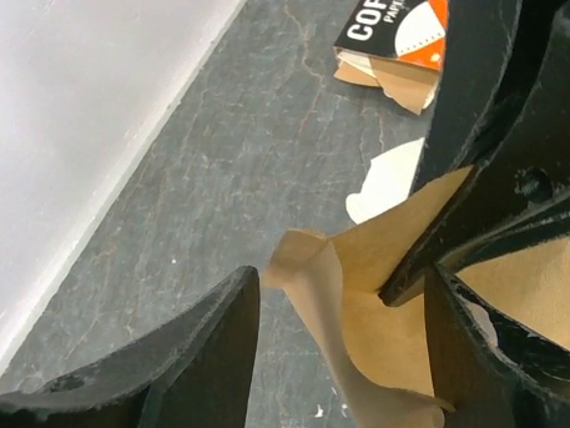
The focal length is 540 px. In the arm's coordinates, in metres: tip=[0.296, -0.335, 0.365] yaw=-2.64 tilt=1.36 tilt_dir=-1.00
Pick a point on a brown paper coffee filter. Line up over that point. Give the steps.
Brown paper coffee filter: pixel (332, 270)
Spot straight below the gripper: (339, 276)
Error right in the image ≈ 0.001 m
Error up in the image ≈ -0.002 m
Image right, in the arm's axes = (cos(yaw), sin(yaw)) = (cos(-2.64), sin(-2.64)) = (-0.877, -0.481)
Image up, in the arm's axes = (-sin(yaw), cos(yaw)) = (0.481, -0.877)
Move = error right × image right + error up × image up = 0.001 × (-0.877, -0.481) + (-0.002) × (0.481, -0.877) = (-0.002, 0.001) m
New position = tip + move = (0.296, -0.335) + (-0.002, 0.001) = (0.294, -0.334) m
Length of the move = √((-0.002)² + 0.001²) = 0.002 m
Lined up before moving (within 0.02 m)? 0.002 < 0.02, so yes
